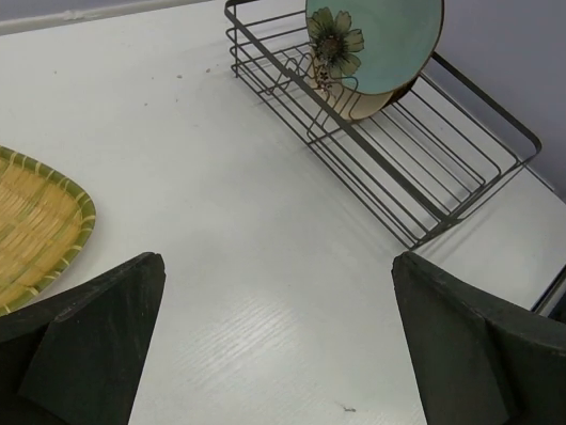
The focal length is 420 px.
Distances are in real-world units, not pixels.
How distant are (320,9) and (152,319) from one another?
0.532 meters

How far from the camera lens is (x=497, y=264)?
0.561 m

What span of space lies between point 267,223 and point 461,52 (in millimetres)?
541

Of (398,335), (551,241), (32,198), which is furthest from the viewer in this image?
(551,241)

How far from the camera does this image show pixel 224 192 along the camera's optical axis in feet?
1.662

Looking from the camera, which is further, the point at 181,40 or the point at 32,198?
the point at 181,40

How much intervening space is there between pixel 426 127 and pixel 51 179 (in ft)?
1.810

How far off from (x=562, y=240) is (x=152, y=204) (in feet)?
1.957

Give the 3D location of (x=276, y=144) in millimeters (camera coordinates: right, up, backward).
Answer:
(-9, 93, -574)

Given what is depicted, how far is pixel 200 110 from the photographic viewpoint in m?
0.573

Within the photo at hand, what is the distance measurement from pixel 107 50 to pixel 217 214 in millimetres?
305

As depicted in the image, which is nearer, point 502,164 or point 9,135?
point 9,135

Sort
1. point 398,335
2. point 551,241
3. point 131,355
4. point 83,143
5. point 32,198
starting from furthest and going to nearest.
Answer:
point 551,241 → point 83,143 → point 398,335 → point 32,198 → point 131,355

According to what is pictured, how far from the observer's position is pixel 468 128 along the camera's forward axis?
719 mm

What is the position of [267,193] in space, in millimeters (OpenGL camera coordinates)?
(-19, 23, -523)

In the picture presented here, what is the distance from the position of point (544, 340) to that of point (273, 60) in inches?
19.67

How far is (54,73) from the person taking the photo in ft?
1.779

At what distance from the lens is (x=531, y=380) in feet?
0.210

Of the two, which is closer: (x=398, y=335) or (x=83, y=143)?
(x=398, y=335)

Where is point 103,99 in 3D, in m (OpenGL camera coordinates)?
(-0.231, 0.144, -0.538)

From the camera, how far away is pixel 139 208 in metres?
0.464

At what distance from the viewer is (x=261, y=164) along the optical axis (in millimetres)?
547

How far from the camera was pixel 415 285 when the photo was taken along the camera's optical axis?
0.409ft
